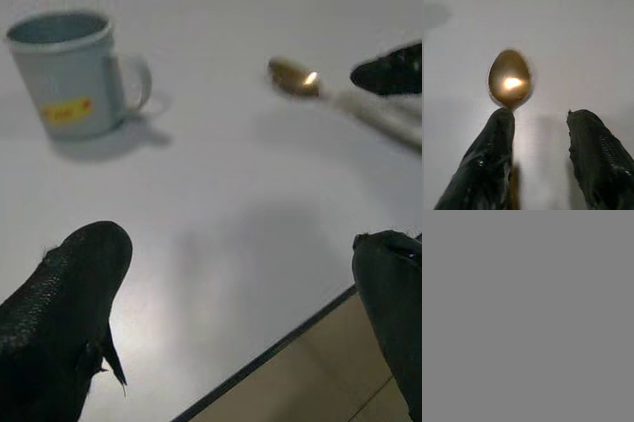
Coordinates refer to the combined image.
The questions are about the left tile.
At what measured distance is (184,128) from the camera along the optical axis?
310 mm

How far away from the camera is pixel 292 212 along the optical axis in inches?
9.59

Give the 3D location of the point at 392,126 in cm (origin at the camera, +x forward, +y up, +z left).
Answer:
(30.3, 7.2, -15.5)

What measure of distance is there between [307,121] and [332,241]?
132 millimetres

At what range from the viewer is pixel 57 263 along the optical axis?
7.3cm

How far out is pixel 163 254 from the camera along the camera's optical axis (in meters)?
0.222

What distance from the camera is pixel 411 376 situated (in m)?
0.073

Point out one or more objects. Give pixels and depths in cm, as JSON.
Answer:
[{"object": "mug", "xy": [71, 75], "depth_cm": 25.3}]

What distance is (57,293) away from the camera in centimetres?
6.6

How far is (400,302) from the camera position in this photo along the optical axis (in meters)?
0.078

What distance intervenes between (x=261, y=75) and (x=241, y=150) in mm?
125

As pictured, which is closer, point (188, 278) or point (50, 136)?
point (188, 278)

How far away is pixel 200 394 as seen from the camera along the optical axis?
0.169 meters

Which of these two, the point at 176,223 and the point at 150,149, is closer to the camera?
the point at 176,223

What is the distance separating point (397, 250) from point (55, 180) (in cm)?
24.8

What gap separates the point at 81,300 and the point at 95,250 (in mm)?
15

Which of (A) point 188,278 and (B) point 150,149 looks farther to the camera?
(B) point 150,149

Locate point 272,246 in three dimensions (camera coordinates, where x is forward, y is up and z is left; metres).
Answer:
(0.225, -0.022, -0.038)
